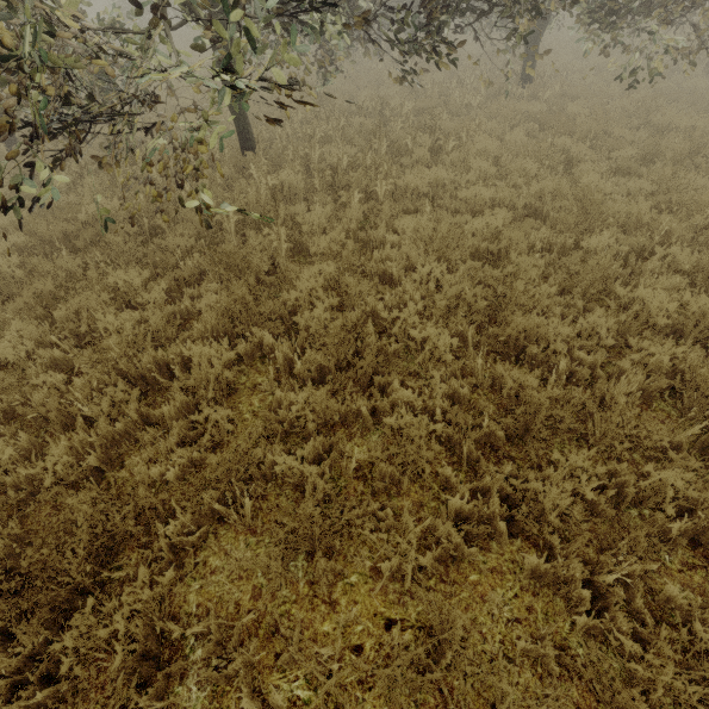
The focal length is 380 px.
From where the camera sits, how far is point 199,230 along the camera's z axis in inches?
225

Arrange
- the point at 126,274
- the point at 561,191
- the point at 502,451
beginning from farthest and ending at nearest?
the point at 561,191, the point at 126,274, the point at 502,451

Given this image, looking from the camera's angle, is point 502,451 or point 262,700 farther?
point 502,451

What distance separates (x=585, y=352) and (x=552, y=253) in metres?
2.39

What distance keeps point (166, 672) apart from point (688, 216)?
855cm

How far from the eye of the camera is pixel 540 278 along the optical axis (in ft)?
16.6

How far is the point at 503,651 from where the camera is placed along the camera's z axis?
8.53 ft

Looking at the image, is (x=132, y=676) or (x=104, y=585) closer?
(x=132, y=676)

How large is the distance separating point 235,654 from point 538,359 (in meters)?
3.76

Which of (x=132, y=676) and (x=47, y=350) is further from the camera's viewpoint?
(x=47, y=350)

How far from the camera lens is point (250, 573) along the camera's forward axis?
295 centimetres

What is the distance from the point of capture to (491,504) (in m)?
2.91

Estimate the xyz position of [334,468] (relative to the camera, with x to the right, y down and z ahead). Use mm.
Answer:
(-188, 1046, 3535)

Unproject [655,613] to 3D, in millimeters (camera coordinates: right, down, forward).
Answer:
(2103, 1800, 2732)

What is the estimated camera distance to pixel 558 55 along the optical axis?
16998 mm

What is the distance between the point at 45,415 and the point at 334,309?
3.18 metres

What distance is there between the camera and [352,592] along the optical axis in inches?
112

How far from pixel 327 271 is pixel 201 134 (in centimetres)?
216

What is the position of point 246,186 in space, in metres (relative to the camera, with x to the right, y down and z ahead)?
(-1.98, -3.07, 6.85)

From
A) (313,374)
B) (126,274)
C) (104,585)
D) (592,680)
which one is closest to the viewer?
(592,680)

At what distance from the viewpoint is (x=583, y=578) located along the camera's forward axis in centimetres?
274

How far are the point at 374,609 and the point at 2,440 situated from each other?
3.59 m

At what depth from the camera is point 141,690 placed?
2494 mm
